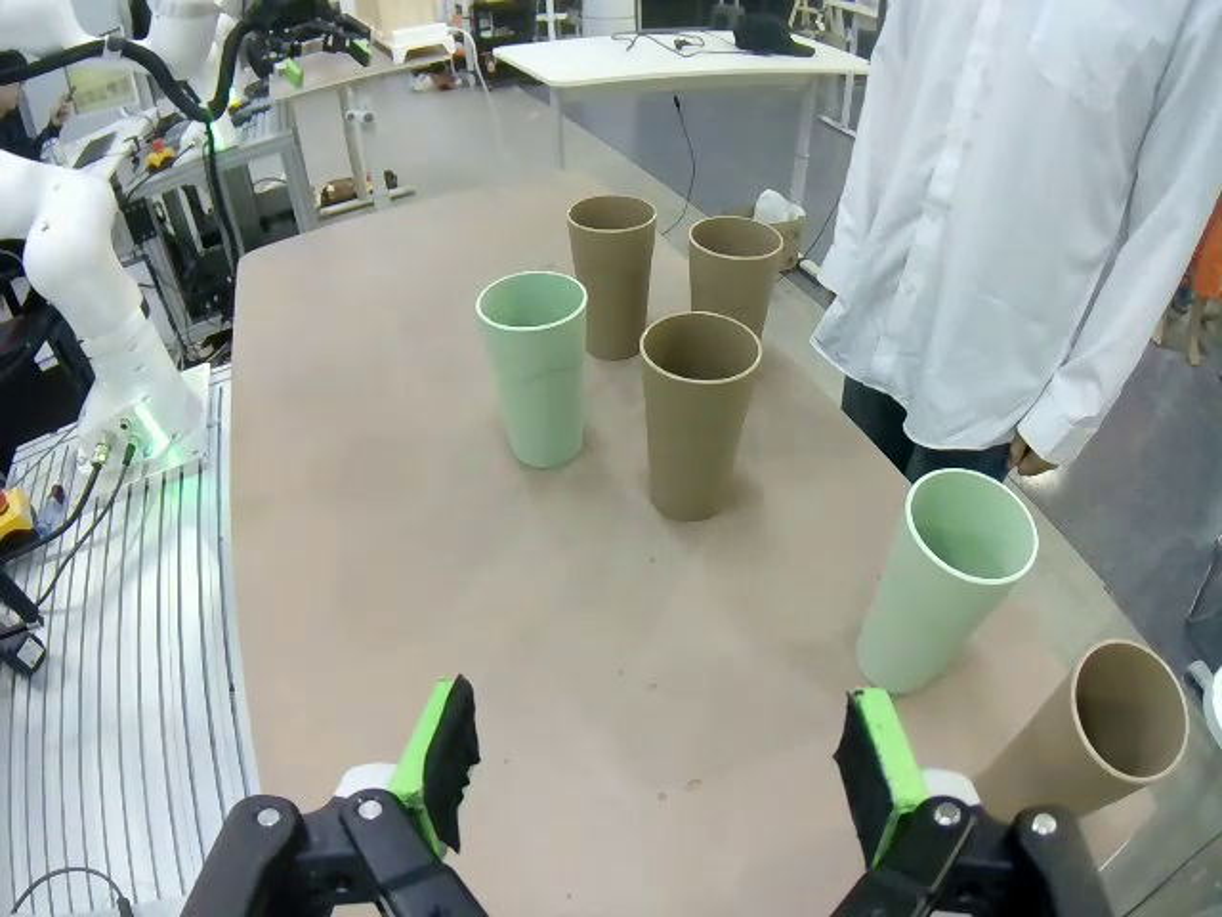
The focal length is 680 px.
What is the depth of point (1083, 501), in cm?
171.2
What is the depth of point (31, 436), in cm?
171.8
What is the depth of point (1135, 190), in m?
0.485
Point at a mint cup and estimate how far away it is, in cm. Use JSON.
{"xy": [531, 342], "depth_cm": 50.6}
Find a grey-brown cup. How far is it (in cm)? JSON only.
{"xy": [697, 354], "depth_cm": 52.9}
